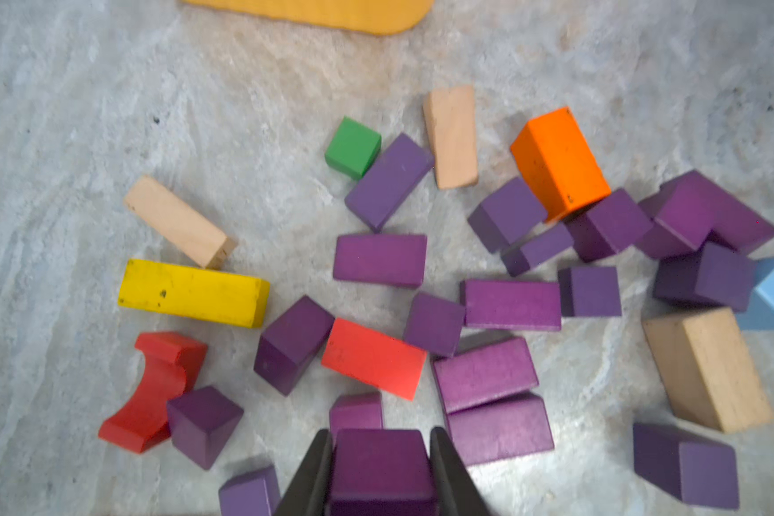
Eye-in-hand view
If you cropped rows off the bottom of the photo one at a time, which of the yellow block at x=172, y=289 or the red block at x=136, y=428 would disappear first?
the red block
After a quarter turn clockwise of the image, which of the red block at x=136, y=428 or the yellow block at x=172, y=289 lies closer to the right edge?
the yellow block
